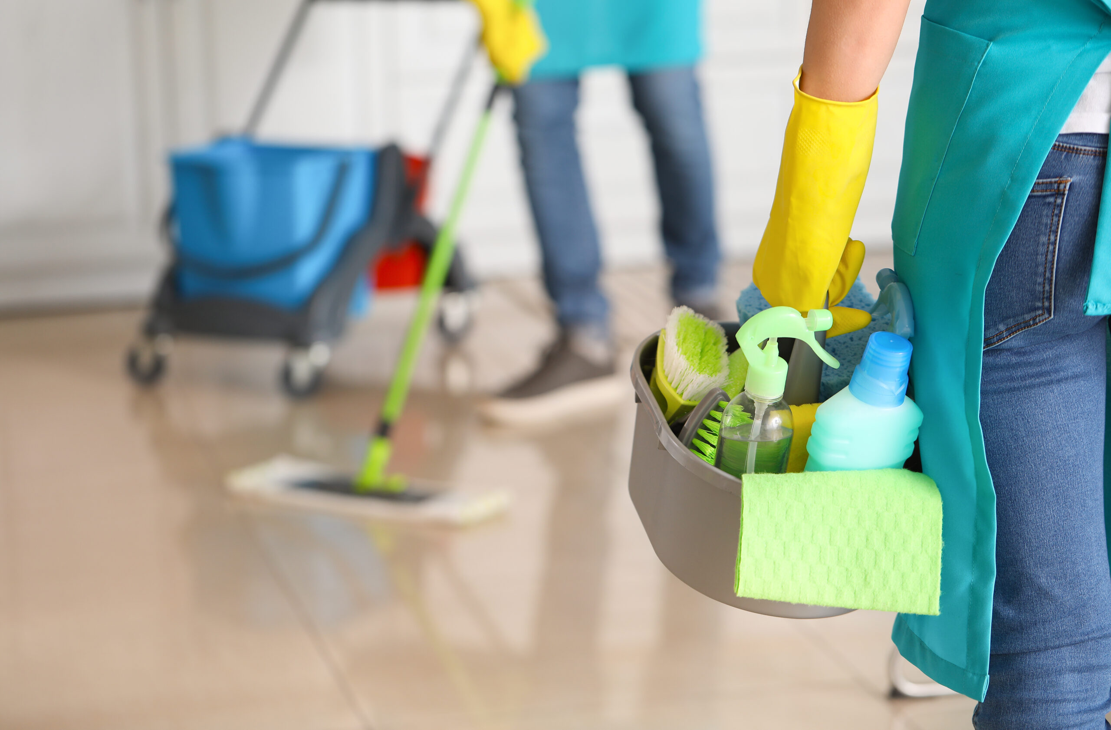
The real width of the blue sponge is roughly 0.13 metres.
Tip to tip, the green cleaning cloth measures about 0.18 metres.
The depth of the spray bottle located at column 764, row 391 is 1.68 metres.
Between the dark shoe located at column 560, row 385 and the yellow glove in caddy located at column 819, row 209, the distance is 2.20 metres.
